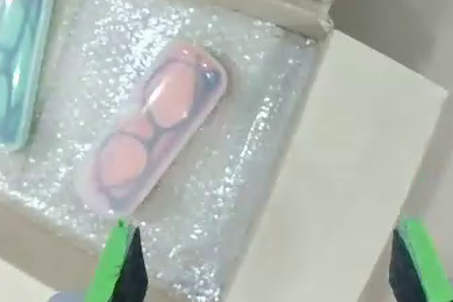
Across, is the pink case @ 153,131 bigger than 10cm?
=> No
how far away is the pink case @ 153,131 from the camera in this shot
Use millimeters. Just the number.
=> 425
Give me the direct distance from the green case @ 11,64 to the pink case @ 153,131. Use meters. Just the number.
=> 0.156
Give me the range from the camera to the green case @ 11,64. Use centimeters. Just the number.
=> 43.4
